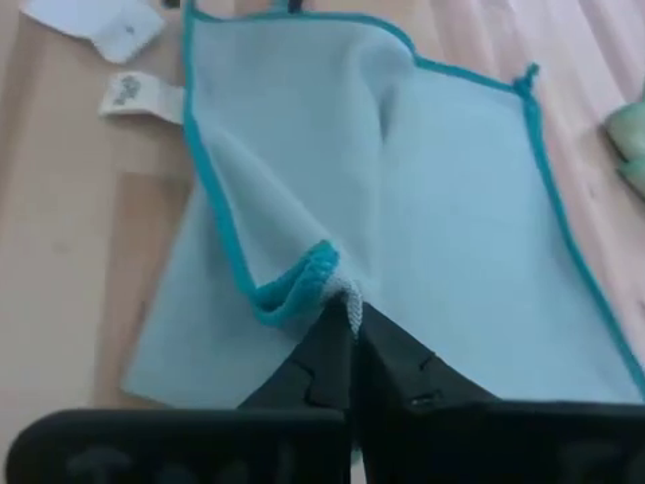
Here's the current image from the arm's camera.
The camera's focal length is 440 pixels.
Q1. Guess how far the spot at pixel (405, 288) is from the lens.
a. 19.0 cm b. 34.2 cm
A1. a

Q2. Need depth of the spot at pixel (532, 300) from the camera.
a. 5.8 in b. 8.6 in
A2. b

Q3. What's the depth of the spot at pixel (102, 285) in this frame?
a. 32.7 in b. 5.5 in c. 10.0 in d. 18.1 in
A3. b

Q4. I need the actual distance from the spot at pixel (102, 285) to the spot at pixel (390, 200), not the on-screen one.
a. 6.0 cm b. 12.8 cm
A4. b

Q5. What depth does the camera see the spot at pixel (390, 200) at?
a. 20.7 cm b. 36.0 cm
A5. a

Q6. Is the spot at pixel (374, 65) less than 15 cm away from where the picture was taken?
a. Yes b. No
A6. b

